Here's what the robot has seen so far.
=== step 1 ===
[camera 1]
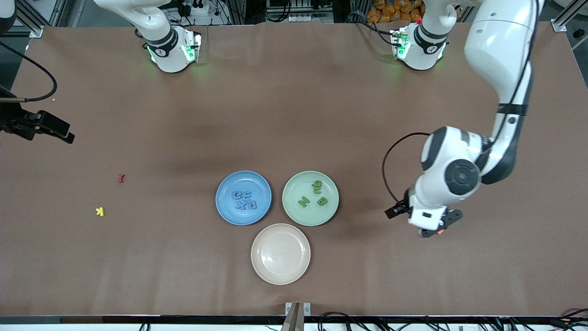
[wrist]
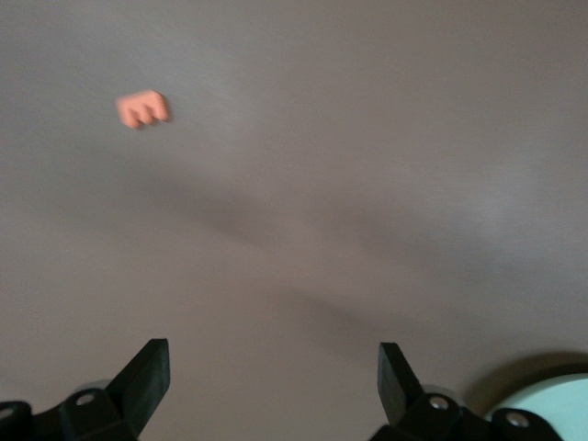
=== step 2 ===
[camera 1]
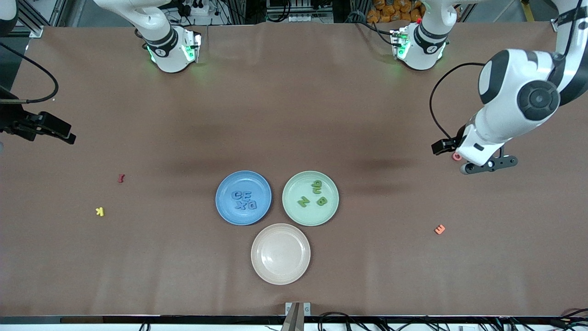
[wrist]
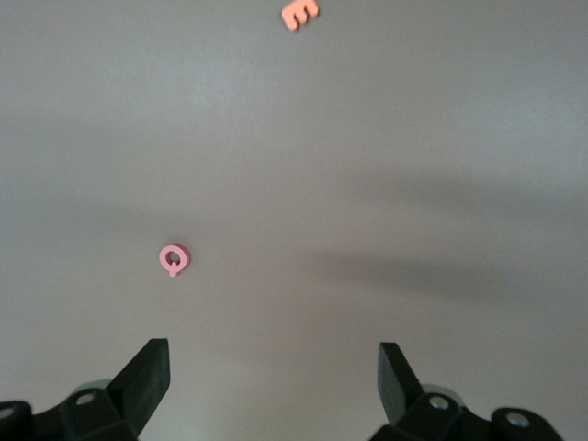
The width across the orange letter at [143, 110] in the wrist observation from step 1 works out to 2.3 cm.
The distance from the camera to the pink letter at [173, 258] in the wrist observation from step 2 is 41.7 cm.
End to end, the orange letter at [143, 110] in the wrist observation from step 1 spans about 3.8 cm.
